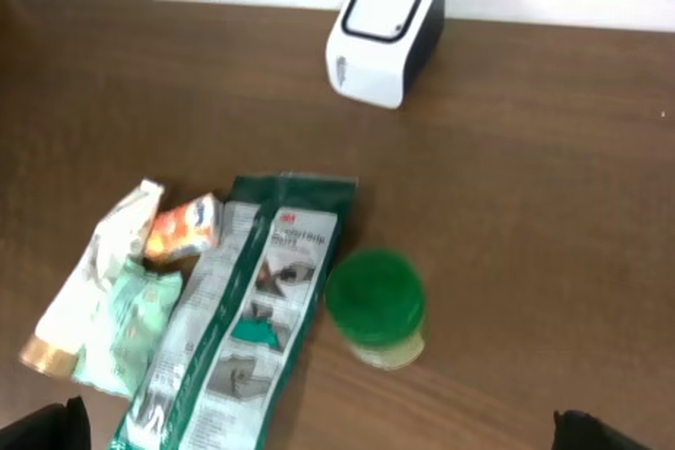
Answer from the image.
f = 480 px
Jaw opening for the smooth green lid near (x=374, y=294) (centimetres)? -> 6.2 centimetres
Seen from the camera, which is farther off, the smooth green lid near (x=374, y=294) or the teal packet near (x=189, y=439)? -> The teal packet
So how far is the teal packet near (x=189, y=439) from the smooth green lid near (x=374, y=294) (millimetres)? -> 192 millimetres
